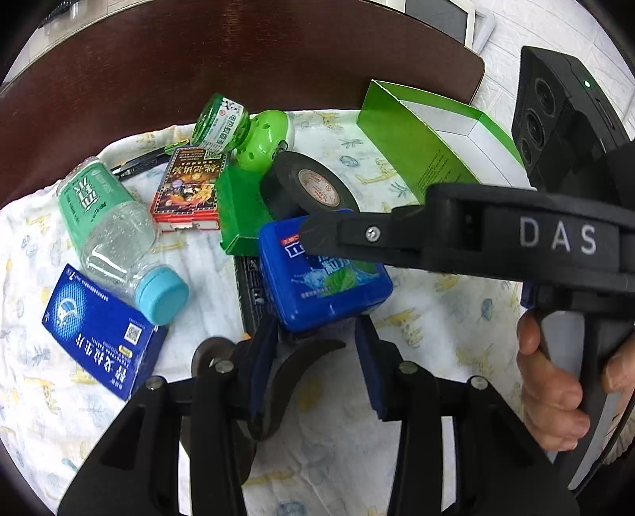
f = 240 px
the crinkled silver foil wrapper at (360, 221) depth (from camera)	Crinkled silver foil wrapper not visible.
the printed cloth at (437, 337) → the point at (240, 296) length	13.2 centimetres.
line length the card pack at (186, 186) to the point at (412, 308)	18.4 centimetres.
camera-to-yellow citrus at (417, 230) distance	Not visible.
